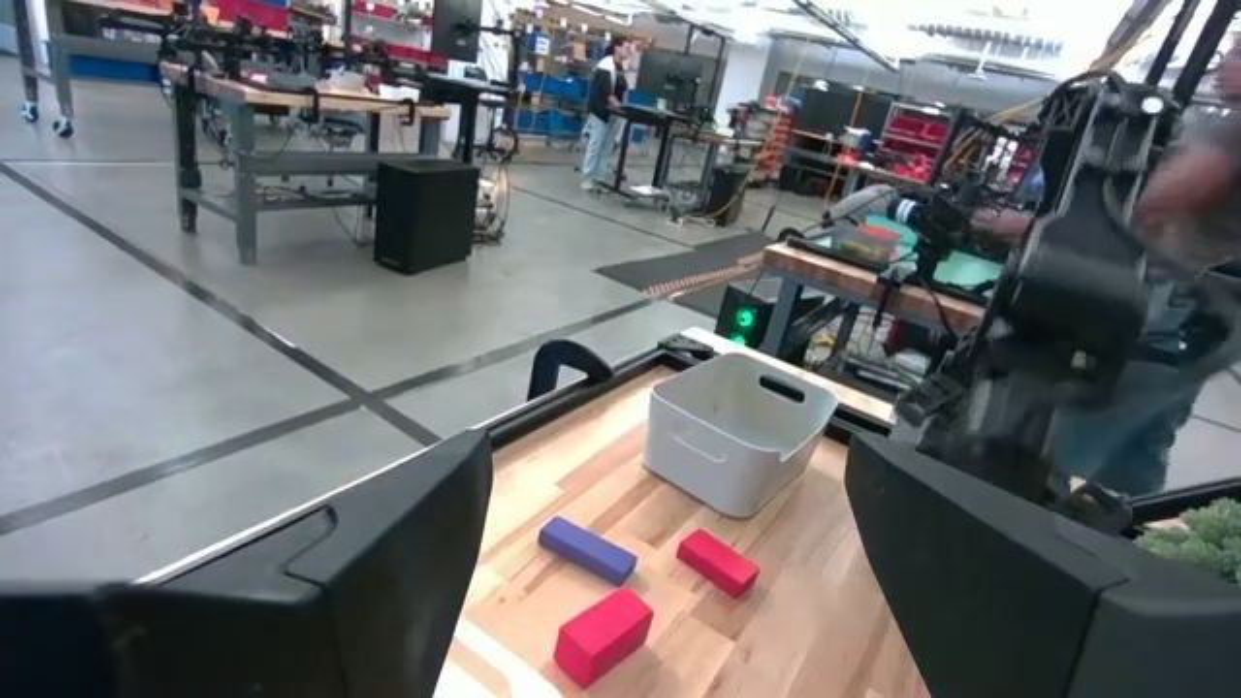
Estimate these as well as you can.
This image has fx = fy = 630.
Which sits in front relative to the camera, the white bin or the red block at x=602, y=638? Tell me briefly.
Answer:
That would be the red block.
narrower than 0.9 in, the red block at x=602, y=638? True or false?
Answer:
False
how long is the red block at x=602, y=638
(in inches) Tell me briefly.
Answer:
I'd guess 2.5 in.
